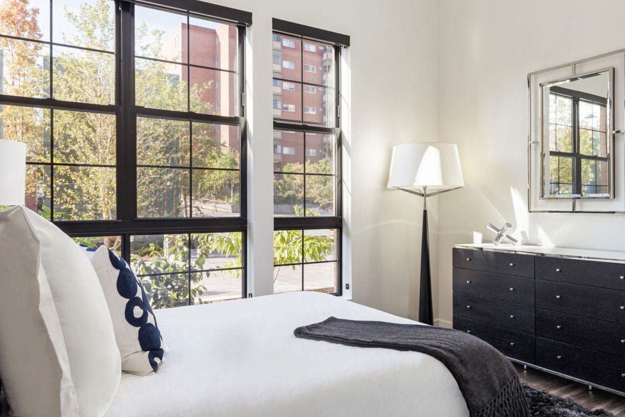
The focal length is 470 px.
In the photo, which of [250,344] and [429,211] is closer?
[250,344]

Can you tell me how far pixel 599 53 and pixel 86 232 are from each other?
3422mm

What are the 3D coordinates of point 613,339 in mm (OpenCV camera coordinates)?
(1652, 720, 2506)

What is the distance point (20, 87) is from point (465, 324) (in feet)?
10.7

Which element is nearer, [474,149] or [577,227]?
[577,227]

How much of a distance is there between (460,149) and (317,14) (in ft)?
5.38

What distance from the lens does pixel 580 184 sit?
3130mm

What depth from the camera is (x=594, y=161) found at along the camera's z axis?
3048mm

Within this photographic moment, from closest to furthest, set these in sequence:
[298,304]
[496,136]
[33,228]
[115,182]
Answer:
[33,228], [298,304], [115,182], [496,136]

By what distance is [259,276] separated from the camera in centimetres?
338

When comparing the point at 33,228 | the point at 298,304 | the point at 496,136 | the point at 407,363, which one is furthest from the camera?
the point at 496,136

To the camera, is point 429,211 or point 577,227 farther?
point 429,211

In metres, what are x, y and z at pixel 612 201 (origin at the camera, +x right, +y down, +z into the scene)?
(1.92, -0.05, 2.94)

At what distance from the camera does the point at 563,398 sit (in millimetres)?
2615

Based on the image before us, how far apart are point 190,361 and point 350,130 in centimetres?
266

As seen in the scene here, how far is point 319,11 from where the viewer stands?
3687mm

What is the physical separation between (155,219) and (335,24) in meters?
2.05

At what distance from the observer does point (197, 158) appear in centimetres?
326

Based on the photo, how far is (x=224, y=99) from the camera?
11.1ft

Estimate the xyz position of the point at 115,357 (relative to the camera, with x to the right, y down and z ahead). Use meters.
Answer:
(-0.52, 0.40, 1.27)

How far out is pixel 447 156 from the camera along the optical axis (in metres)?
3.66

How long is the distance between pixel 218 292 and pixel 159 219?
65 centimetres

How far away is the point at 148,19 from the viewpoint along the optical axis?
3117mm
